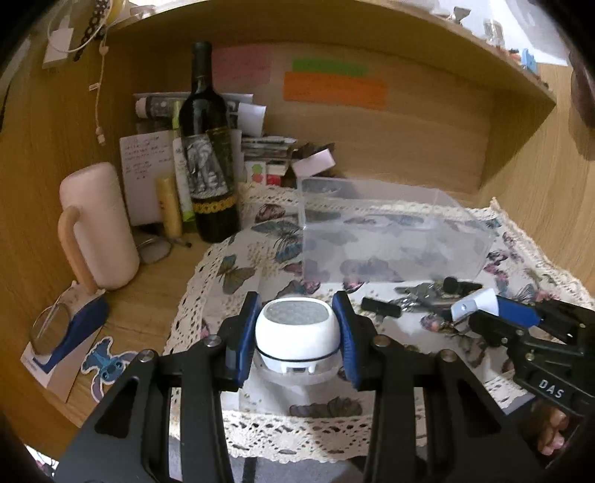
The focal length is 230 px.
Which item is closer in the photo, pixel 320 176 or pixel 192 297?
pixel 192 297

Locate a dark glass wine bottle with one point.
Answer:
(210, 159)

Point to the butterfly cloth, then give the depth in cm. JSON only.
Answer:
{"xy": [237, 274], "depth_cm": 25.5}

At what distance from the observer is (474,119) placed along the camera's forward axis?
37.2 cm

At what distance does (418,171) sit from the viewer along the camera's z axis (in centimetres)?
45.7

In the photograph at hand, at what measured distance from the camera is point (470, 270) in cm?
24.7

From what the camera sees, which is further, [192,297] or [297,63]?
[297,63]

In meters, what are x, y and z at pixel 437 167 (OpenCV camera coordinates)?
(0.332, -0.172, 0.450)

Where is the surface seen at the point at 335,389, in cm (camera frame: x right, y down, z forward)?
(2.9, 11.3, 14.4)

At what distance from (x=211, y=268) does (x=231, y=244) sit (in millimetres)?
49

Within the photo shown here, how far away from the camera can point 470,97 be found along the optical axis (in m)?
0.344

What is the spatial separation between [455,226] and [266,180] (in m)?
0.313

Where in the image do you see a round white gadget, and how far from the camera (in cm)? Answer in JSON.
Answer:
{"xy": [297, 339], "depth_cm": 8.3}

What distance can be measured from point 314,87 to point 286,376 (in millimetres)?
457

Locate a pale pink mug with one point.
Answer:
(98, 226)

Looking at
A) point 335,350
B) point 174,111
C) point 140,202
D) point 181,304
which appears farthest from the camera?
point 140,202

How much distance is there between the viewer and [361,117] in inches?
15.83

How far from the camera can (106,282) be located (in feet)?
0.669

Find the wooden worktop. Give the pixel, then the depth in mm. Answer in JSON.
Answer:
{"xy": [148, 297], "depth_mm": 222}

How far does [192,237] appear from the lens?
1.105ft

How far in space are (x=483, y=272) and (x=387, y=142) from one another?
31.9cm

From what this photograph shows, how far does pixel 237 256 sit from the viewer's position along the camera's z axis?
11.24 inches
